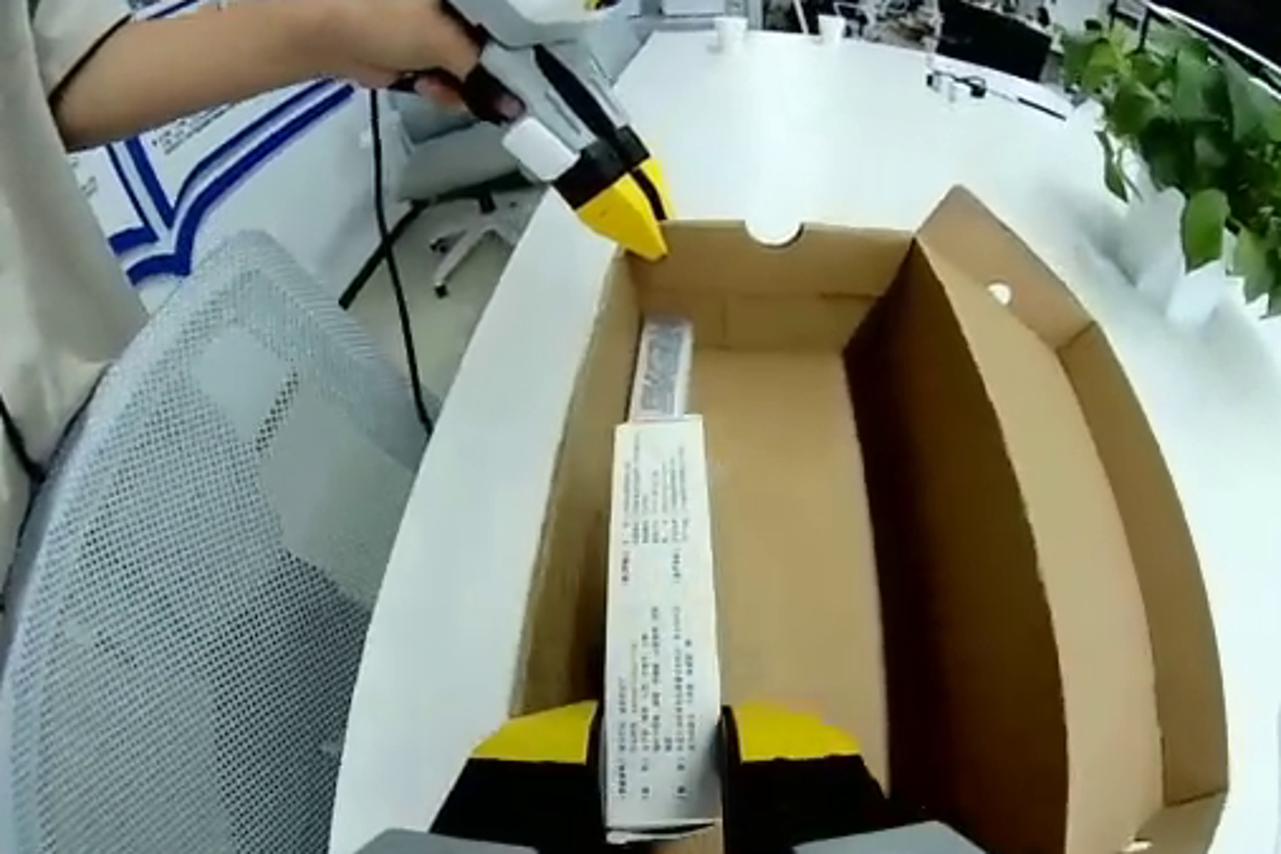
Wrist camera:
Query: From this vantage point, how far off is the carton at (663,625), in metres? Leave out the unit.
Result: 0.122
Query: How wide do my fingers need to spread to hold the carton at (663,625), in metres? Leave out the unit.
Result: 0.025
